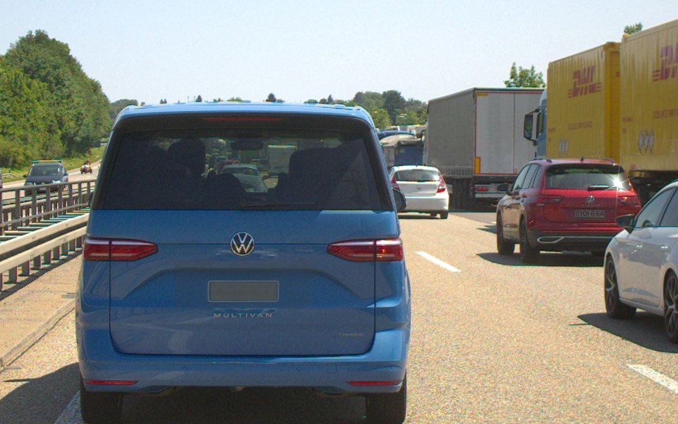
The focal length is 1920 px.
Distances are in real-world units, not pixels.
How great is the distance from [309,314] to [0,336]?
6240 millimetres

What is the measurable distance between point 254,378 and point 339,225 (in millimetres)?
936

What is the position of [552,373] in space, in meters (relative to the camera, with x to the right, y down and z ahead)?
(1.56, 1.18, 14.12)

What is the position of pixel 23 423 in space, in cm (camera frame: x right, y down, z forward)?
(-184, 123, 1118)

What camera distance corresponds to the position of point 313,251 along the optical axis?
10330 mm

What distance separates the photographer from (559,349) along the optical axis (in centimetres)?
1593

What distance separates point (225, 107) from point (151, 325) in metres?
1.41

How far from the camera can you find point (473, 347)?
1606 cm

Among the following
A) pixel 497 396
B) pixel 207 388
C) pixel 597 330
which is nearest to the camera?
pixel 207 388

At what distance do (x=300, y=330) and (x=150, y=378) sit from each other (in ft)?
2.77

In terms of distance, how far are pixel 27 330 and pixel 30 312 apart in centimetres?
180

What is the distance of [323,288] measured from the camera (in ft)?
34.0

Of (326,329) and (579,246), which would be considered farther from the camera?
(579,246)

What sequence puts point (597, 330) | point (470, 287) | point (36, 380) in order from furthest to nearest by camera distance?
point (470, 287) > point (597, 330) > point (36, 380)

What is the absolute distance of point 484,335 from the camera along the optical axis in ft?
56.0

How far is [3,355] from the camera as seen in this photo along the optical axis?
14.5m

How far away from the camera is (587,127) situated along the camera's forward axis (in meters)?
43.3

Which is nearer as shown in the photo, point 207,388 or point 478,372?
point 207,388

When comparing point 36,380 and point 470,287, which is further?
point 470,287

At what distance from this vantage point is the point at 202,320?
10.3 metres

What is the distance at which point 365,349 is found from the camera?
1037cm

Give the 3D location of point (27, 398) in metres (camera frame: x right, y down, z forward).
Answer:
(-2.03, 1.21, 12.50)

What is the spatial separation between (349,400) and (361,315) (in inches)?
23.7
